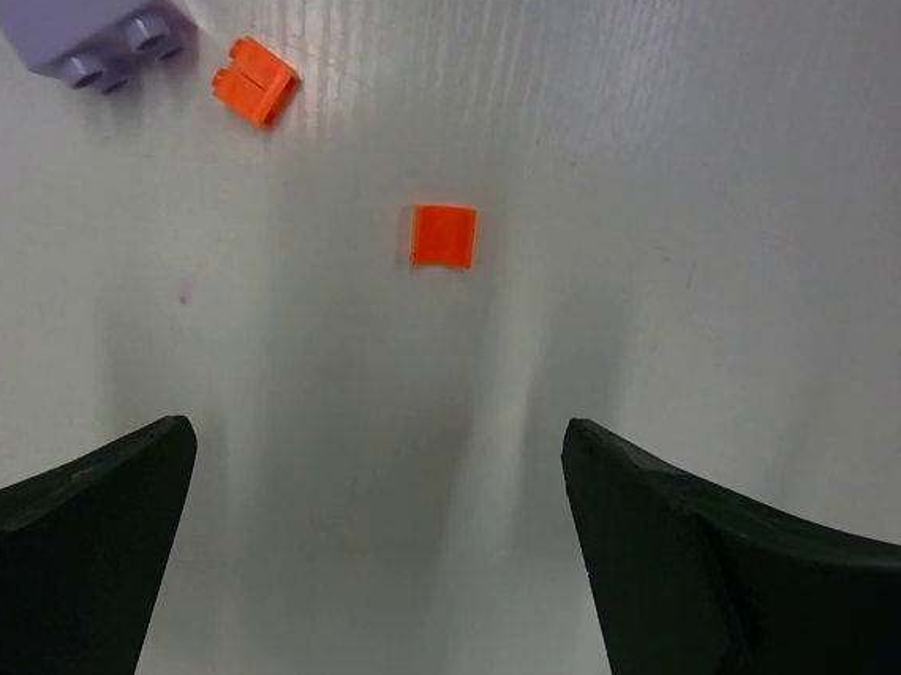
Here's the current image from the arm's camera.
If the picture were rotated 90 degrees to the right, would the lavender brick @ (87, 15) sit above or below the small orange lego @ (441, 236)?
above

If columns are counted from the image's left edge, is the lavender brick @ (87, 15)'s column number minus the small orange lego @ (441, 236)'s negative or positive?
negative

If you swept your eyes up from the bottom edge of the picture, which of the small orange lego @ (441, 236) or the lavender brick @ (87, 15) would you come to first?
the small orange lego

